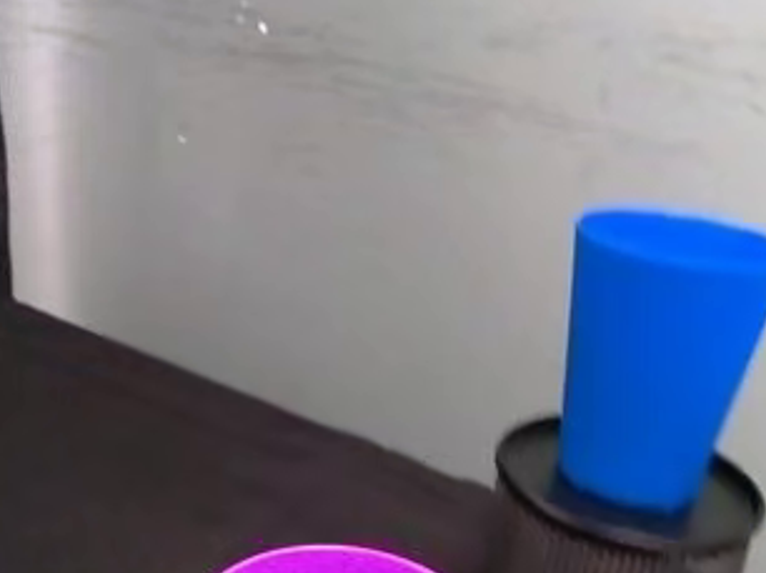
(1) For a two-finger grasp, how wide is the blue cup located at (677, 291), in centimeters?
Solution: 4.9 centimeters.
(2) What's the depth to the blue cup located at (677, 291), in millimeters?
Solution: 269 millimeters.
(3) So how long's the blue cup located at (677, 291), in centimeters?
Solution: 9.7 centimeters.
